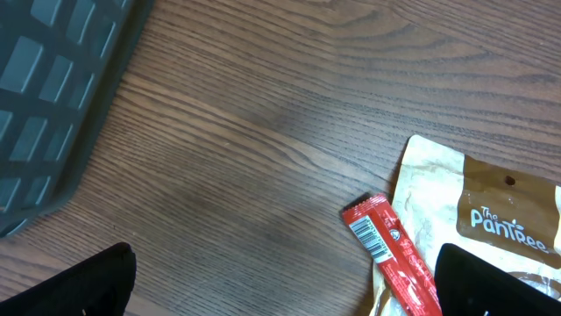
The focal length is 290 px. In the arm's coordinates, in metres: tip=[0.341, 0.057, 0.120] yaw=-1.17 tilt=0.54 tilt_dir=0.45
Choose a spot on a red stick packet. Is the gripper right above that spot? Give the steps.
Red stick packet: pixel (371, 219)
Where the gripper would land: (284, 215)
Gap right in the picture ≈ 0.063 m
Gap up in the picture ≈ 0.000 m
Picture right, in the arm's axes = (cos(yaw), sin(yaw)) = (cos(-1.17), sin(-1.17)) = (0.390, -0.921)
Picture up, in the arm's axes = (-sin(yaw), cos(yaw)) = (0.921, 0.390)
Move = gap right · picture right + gap up · picture up = 0.063 · (0.390, -0.921) + 0.000 · (0.921, 0.390) = (0.025, -0.058) m
New position = tip + move = (0.341, 0.057) + (0.025, -0.058) = (0.366, -0.001) m
Distance to move = √(0.025² + (-0.058)²) = 0.063 m
Lined up (within 0.02 m)? 0.063 ≥ 0.02, so no
